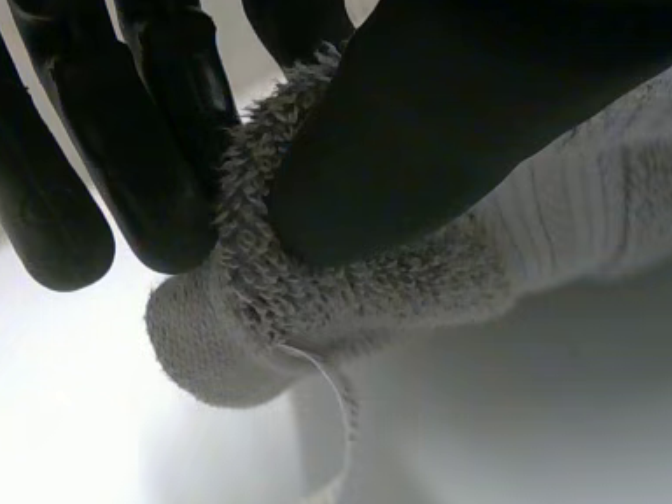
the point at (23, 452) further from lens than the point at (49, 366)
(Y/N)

N

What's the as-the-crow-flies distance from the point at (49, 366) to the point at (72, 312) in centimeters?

5.9 cm

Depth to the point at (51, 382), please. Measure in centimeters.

44.7 cm

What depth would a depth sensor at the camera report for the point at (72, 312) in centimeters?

51.0 cm

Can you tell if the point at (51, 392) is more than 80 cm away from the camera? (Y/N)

N

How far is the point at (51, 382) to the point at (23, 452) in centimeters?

5.9 cm

